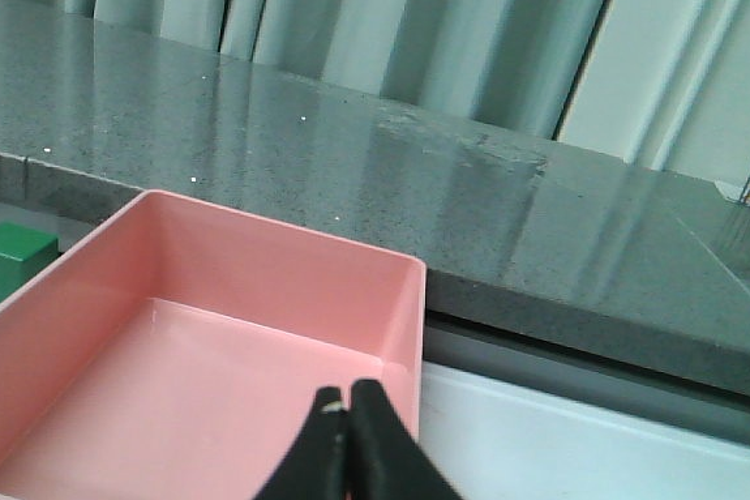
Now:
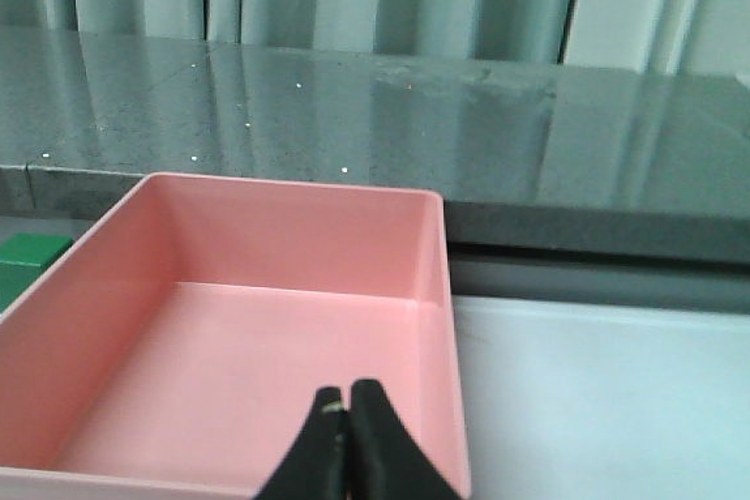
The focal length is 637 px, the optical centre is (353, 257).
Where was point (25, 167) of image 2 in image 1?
[24, 159]
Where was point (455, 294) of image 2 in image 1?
[423, 360]
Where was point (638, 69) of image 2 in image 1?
[626, 160]
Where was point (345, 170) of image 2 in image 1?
[337, 218]
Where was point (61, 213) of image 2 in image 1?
[50, 209]
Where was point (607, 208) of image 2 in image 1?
[577, 303]
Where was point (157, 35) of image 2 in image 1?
[171, 38]
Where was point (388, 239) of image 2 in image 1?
[367, 295]
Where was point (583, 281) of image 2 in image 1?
[543, 366]
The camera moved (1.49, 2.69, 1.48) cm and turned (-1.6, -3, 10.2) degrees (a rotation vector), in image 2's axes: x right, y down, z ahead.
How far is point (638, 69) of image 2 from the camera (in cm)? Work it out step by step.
Same point in image 1: (626, 160)
Lens distortion: small
Corrected for the turn = (626, 160) rotated by (1.6, 3, -10.2) degrees = (644, 88)
Parallax in y = 88 - 69 = 19 px
Pixels from centre = 88 - 257 = -169 px
Depth = (focal length × move down - pixels from centre × move ahead) / parallax = (637 × 2.69 - (-169) × 1.48) / 19 = (1713.53 - (-250.12)) / 19 = 1963.65 / 19 = 103.4 cm
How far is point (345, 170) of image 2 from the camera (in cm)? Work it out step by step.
Same point in image 1: (337, 218)
Lens distortion: small
Corrected for the turn = (337, 218) rotated by (1.6, 3, -10.2) degrees = (362, 201)
Parallax in y = 201 - 170 = 31 px
Pixels from centre = 201 - 257 = -56 px
Depth = (focal length × move down - pixels from centre × move ahead) / parallax = (637 × 2.69 - (-56) × 1.48) / 31 = (1713.53 - (-82.88)) / 31 = 1796.41 / 31 = 57.9 cm
